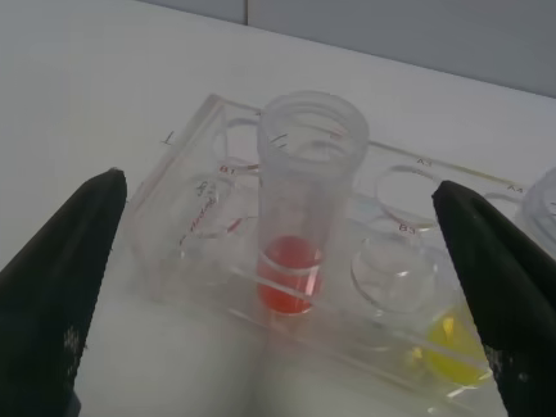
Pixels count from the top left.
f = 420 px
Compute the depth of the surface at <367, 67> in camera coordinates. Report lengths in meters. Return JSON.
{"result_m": 0.345}
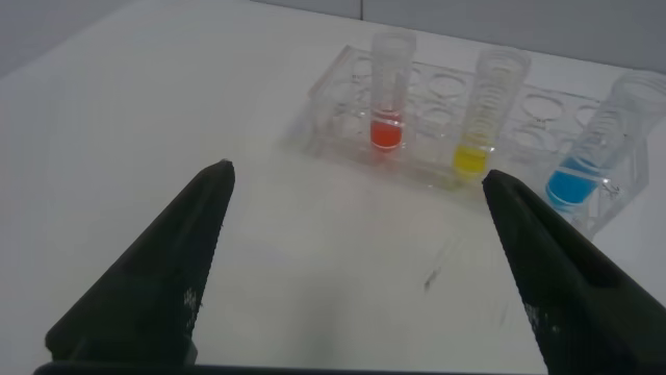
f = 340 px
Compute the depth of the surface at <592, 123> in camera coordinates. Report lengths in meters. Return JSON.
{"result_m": 0.213}
